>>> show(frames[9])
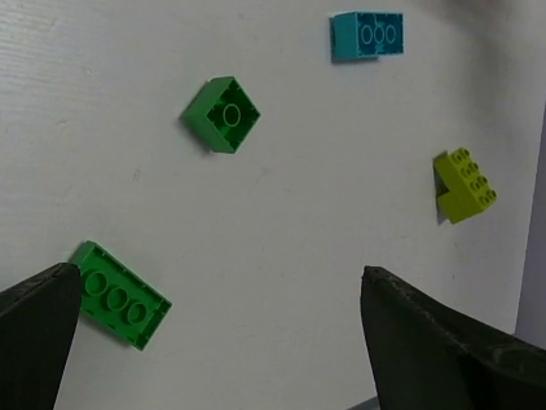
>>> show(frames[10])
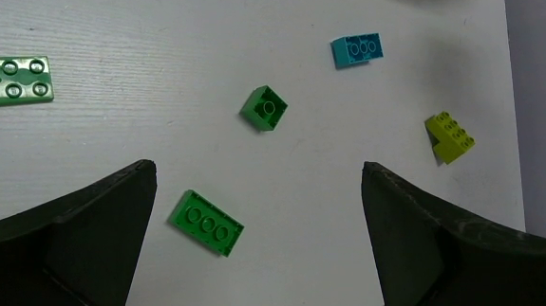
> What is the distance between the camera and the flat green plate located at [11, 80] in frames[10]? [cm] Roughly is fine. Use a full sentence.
The distance between the lens and the flat green plate located at [11, 80] in frames[10] is 26cm.
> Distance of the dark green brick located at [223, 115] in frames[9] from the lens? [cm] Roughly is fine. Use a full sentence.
The scene depth at the dark green brick located at [223, 115] in frames[9] is 29cm.
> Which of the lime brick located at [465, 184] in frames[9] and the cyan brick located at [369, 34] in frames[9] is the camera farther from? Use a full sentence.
Checking the lime brick located at [465, 184] in frames[9] against the cyan brick located at [369, 34] in frames[9], the farther from the camera turns out to be the lime brick.
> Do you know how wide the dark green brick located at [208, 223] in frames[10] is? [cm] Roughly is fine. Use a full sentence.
The span of the dark green brick located at [208, 223] in frames[10] from edge to edge is 3cm.
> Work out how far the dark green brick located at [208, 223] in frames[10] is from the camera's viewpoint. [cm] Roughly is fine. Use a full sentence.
The picture puts the dark green brick located at [208, 223] in frames[10] at a depth of 33cm.
